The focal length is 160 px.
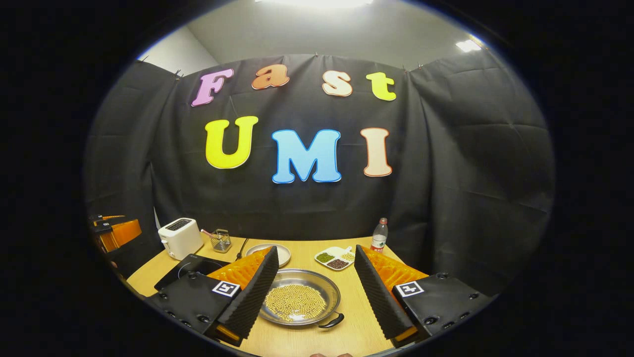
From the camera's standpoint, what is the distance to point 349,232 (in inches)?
33.57

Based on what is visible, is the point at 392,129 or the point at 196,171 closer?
the point at 196,171

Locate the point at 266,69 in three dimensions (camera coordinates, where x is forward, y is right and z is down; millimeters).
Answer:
(687, -313, -768)

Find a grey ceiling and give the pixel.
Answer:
(317, 29)

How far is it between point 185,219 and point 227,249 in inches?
10.69

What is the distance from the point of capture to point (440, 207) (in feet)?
2.15

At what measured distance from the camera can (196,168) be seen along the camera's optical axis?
2.328ft

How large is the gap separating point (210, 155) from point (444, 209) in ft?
4.22

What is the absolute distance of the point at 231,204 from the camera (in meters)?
0.76

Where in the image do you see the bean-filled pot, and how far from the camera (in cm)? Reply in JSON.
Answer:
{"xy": [299, 302], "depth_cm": 35.8}

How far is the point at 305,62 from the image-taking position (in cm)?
72.0

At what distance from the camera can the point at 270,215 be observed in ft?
2.61

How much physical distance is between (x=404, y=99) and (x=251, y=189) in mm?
1141

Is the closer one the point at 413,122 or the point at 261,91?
the point at 261,91

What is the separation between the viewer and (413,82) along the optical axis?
30.90 inches

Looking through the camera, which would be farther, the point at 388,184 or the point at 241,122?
the point at 388,184

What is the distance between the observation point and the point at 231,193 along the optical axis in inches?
29.70

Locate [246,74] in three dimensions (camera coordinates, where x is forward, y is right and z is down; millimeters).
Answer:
(673, -435, -743)

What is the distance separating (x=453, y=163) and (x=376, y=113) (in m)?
0.55
